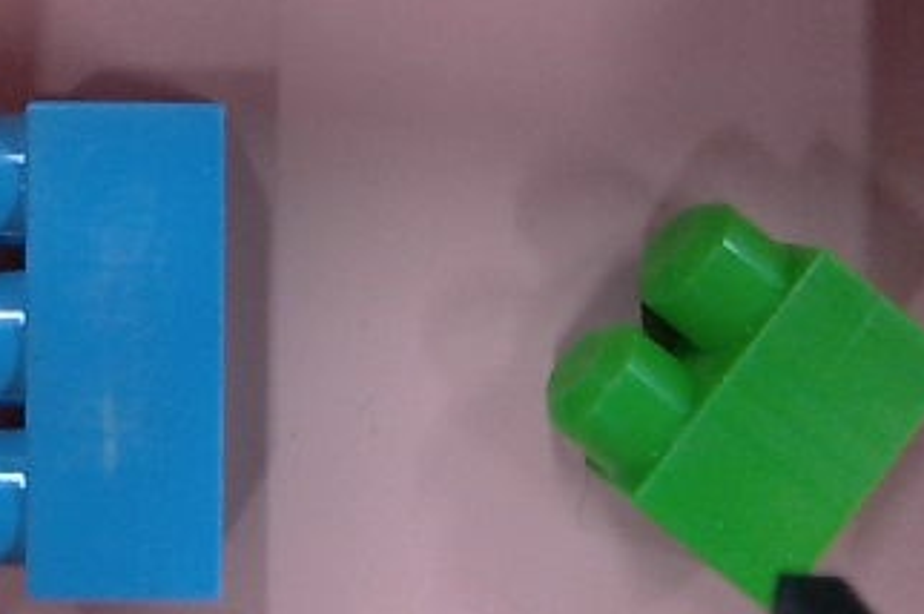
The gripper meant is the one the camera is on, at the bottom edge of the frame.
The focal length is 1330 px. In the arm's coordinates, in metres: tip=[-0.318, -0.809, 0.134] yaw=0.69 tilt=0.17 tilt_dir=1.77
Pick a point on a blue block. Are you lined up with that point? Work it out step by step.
Blue block: pixel (101, 334)
Where the gripper would land: (287, 399)
Gap right in the picture ~ -0.038 m
Gap up in the picture ~ 0.020 m
Picture right, in the arm's axes = (cos(yaw), sin(yaw)) = (cos(0.69), sin(0.69)) = (0.771, 0.637)
Picture up, in the arm's axes = (-sin(yaw), cos(yaw)) = (-0.637, 0.771)
Move = gap right * picture right + gap up * picture up = -0.038 * (0.771, 0.637) + 0.020 * (-0.637, 0.771) = (-0.042, -0.009) m
Goal = tip + move = (-0.318, -0.809) + (-0.042, -0.009) = (-0.360, -0.818) m
Length of the move = sqrt((-0.042)**2 + (-0.009)**2) = 0.043 m
Lined up (within 0.02 m)? 0.043 >= 0.02, so no
